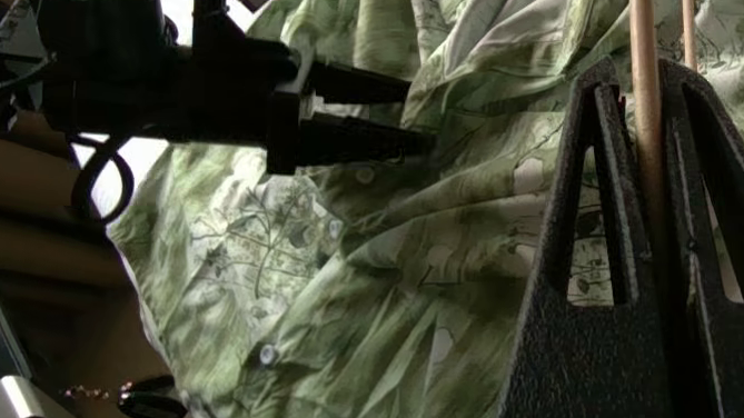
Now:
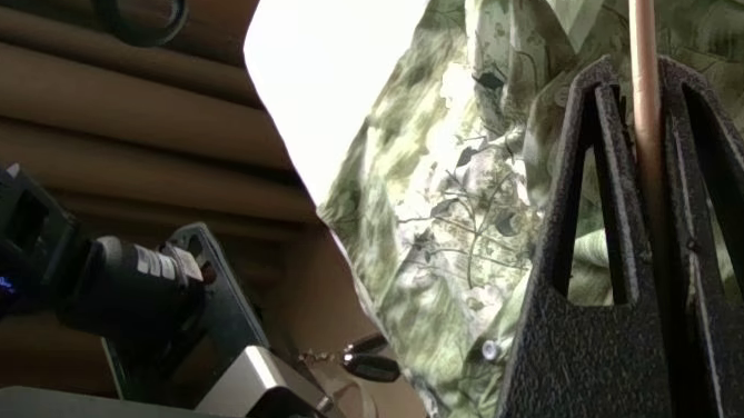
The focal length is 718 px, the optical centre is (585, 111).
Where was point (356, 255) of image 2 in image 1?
[144, 277]
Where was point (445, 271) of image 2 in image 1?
[233, 284]
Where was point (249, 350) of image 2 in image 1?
[6, 380]
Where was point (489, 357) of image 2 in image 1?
[266, 361]
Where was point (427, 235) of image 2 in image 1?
[220, 250]
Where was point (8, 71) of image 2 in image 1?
out of view
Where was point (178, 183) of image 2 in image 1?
out of view
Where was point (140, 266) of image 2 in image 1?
out of view
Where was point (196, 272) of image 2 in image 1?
out of view
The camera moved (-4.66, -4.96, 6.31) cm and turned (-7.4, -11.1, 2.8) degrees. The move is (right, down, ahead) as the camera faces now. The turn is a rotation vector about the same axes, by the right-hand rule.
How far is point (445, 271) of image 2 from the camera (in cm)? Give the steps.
Match in image 1: (233, 284)
Lens distortion: small
Corrected for the turn = (233, 284) rotated by (7.4, 11.1, -2.8) degrees = (404, 192)
Shift in y = 192 - 271 = -79 px
Pixels from centre = 192 - 111 = 81 px
Depth = (focal length * move down - pixels from centre * move ahead) / shift = (718 * (-4.96) - 81 * 6.31) / (-79) = (-3561.28 - 511.11) / (-79) = -4072.39 / (-79) = 51.5 cm
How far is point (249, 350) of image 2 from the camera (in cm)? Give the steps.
Match in image 1: (6, 380)
Lens distortion: small
Corrected for the turn = (6, 380) rotated by (7.4, 11.1, -2.8) degrees = (232, 274)
Shift in y = 274 - 350 = -76 px
Pixels from centre = 274 - 111 = 163 px
Depth = (focal length * move down - pixels from centre * move ahead) / shift = (718 * (-4.96) - 163 * 6.31) / (-76) = (-3561.28 - 1028.53) / (-76) = -4589.81 / (-76) = 60.4 cm
